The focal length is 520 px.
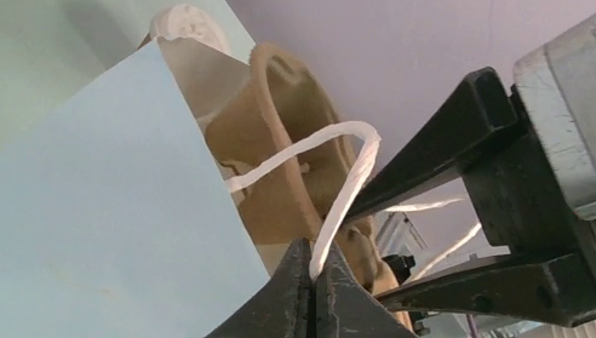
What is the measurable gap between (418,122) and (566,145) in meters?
0.718

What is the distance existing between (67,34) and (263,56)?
0.400 m

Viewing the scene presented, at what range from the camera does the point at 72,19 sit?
1.843 feet

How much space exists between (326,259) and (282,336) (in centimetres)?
4.4

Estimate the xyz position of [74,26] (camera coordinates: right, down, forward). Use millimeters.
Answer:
(-234, -150, 560)

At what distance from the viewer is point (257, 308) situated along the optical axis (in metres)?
0.092

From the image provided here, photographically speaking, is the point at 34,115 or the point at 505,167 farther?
the point at 34,115

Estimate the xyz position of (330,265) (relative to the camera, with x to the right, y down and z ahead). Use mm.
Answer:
(7, 22, 117)

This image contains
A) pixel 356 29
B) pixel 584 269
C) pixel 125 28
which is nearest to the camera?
pixel 584 269

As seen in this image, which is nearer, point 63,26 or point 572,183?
point 572,183

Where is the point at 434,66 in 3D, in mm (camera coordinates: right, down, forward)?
(203, -152, 769)

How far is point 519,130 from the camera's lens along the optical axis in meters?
0.169

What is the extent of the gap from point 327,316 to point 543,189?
110 millimetres

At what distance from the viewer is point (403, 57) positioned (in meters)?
0.783

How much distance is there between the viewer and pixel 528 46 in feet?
2.305

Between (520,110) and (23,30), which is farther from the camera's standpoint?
(23,30)

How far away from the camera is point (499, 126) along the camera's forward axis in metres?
0.162

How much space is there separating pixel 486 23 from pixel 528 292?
24.74 inches

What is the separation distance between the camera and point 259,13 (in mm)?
854

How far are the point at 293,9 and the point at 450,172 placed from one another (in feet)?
2.218

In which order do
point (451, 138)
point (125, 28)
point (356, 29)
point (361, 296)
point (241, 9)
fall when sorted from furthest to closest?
point (241, 9), point (356, 29), point (125, 28), point (451, 138), point (361, 296)

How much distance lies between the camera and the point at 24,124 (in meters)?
0.469

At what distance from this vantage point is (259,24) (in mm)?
862
